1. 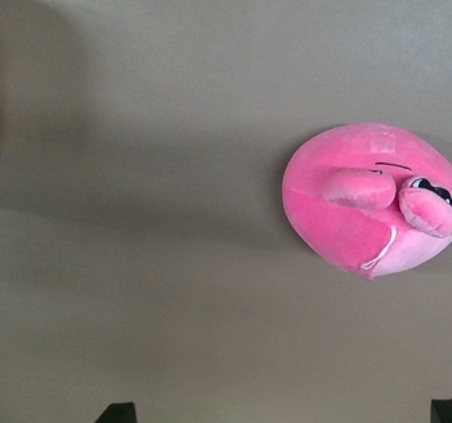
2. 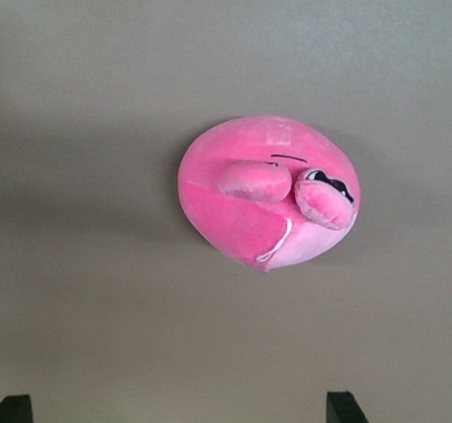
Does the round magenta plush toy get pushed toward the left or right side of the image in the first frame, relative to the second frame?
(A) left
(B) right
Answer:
B
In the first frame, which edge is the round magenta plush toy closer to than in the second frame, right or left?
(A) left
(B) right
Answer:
B
